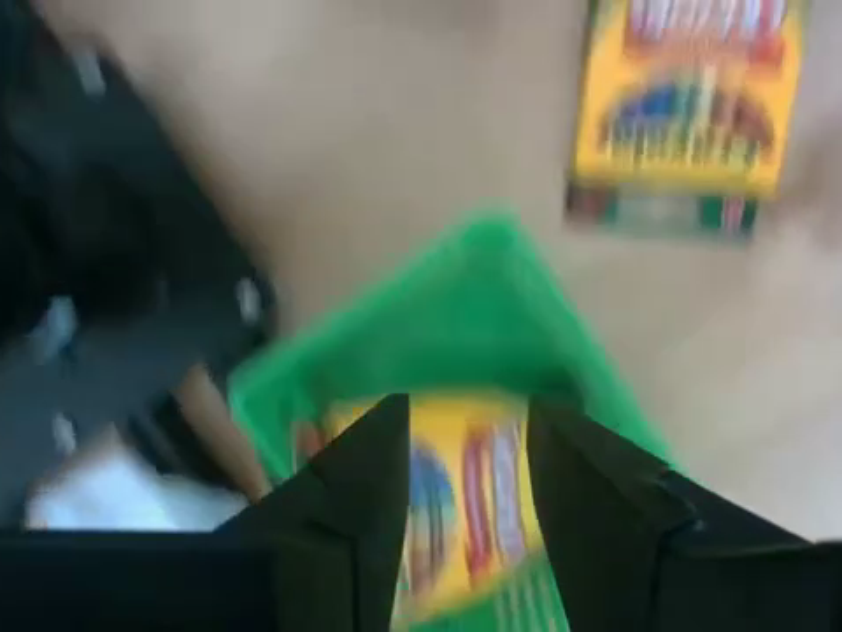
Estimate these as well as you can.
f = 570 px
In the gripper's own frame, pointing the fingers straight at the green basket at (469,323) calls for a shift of 1 centimetre right and 2 centimetres down.
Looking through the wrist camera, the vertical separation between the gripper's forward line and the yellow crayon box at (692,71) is 7 centimetres up.
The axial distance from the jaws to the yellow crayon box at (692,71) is 12 centimetres.
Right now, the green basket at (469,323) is 12 centimetres from the gripper tips.
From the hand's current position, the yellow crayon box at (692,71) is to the right.
